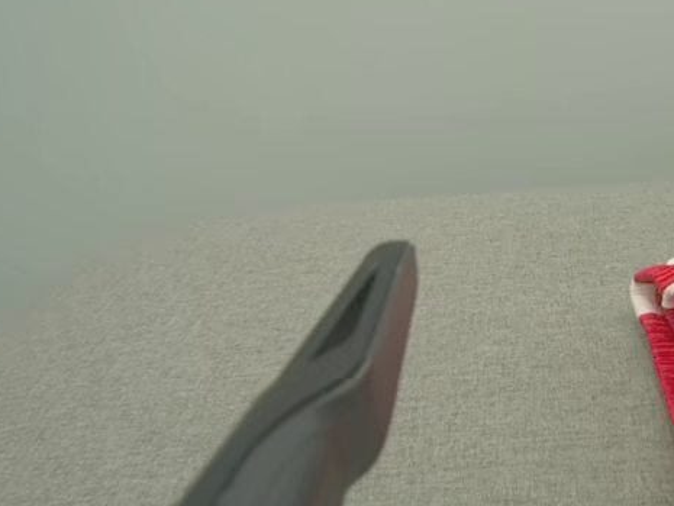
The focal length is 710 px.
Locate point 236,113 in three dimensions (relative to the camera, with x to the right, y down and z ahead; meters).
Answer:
(-0.103, -0.152, 0.818)

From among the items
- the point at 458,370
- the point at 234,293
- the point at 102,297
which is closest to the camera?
the point at 458,370

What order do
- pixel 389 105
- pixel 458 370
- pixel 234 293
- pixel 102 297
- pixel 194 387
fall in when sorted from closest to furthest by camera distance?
pixel 458 370
pixel 194 387
pixel 234 293
pixel 102 297
pixel 389 105

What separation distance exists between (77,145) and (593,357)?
0.72 m

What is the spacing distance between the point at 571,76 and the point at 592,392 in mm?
504

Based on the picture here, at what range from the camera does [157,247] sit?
20.32 inches

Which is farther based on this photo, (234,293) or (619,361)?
(234,293)

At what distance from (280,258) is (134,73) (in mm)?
453

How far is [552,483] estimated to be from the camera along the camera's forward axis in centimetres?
25.1

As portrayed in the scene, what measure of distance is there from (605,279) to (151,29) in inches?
23.57

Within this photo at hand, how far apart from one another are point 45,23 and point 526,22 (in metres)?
0.49

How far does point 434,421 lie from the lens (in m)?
0.29

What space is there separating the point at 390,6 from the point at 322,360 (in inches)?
26.96

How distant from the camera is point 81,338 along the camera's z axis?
1.407 feet

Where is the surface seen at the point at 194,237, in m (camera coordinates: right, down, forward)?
(-0.090, -0.011, 0.513)

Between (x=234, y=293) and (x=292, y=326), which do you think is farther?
(x=234, y=293)

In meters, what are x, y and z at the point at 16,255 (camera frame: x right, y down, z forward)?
(-0.376, 0.001, 0.986)

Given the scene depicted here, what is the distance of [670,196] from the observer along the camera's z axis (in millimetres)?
416

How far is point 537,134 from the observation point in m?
0.74

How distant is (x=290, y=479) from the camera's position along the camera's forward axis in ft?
0.23

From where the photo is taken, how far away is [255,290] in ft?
1.38

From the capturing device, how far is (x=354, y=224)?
474 millimetres

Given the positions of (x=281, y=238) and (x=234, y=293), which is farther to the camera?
(x=281, y=238)
